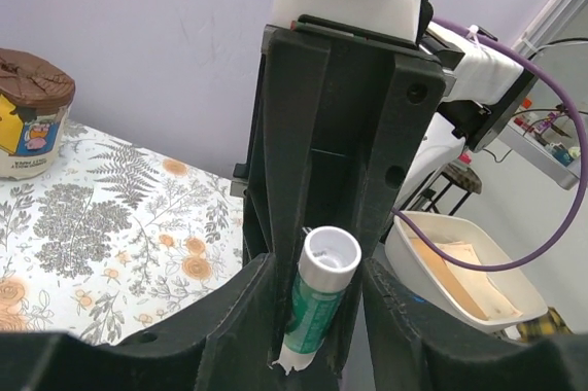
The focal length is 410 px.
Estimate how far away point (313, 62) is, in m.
0.142
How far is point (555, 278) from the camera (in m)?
2.276
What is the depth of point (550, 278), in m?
2.297
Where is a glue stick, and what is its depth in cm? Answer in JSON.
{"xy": [331, 257], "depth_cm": 13.7}
